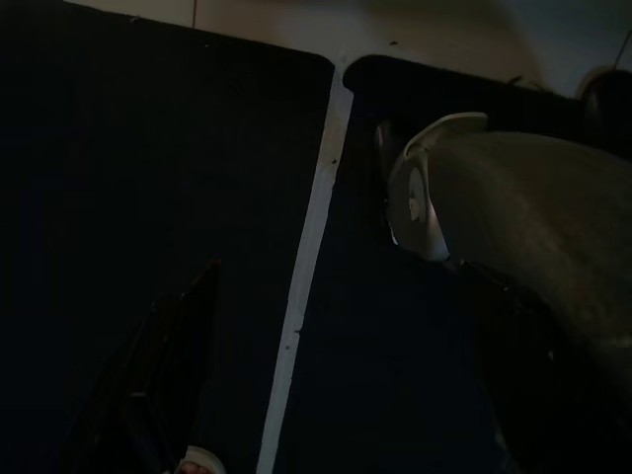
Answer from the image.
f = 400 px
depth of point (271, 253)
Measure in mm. 613
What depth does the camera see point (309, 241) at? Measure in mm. 610
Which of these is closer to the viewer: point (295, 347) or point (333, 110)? point (333, 110)
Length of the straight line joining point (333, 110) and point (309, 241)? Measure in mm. 196
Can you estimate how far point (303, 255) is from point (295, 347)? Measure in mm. 169
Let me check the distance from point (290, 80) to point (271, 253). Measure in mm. 253
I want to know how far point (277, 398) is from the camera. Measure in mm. 698
